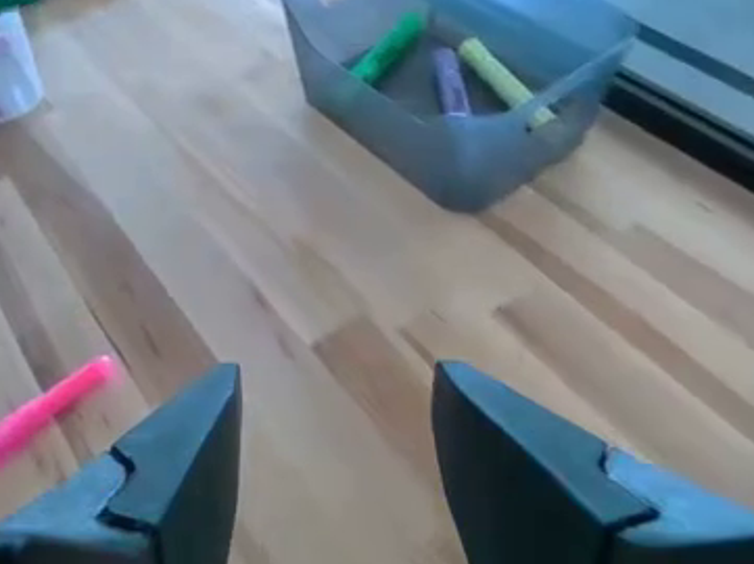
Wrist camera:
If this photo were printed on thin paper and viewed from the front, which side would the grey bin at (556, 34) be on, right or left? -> Right.
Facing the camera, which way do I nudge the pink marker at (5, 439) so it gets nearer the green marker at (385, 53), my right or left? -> Left.
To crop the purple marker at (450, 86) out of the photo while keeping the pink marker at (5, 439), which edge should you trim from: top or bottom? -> Top.
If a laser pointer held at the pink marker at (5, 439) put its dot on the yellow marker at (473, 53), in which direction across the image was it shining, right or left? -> Right.
